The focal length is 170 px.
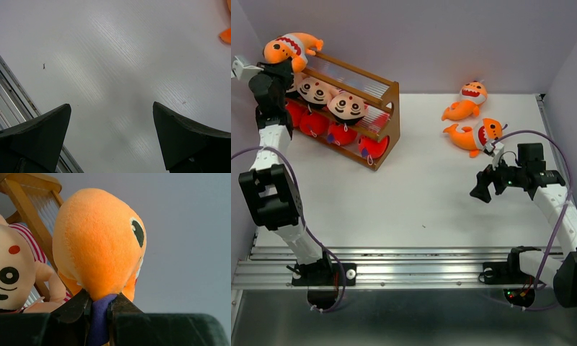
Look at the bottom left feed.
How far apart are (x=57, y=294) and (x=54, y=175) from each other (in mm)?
204

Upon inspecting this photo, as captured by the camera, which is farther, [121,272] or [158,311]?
[158,311]

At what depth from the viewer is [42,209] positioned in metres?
0.23

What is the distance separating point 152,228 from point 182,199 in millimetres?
75

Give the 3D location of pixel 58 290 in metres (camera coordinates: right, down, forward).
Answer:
(-0.088, 0.047, 0.261)

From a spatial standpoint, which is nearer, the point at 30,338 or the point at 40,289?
the point at 30,338

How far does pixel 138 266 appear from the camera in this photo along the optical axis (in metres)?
0.13

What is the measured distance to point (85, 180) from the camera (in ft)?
0.99

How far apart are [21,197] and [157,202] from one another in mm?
231

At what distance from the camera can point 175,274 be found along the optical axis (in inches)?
17.02

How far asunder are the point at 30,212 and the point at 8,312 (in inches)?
4.94

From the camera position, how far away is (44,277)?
0.27m

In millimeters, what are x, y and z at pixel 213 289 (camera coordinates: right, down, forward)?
(260, 79, 463)

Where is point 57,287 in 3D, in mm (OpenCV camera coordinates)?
(-90, 43, 262)

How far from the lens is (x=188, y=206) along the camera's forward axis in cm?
33.3

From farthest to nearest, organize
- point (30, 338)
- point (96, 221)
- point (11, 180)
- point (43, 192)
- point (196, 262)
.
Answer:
point (196, 262), point (43, 192), point (11, 180), point (96, 221), point (30, 338)

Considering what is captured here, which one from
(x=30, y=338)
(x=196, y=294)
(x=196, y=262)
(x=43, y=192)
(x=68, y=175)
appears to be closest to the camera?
(x=30, y=338)

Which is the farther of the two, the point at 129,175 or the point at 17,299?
the point at 129,175

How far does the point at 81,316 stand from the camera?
0.07 m

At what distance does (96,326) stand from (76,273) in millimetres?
39

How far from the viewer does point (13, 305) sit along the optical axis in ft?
0.68

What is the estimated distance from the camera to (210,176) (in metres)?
0.30

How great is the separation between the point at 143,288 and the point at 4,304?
337mm
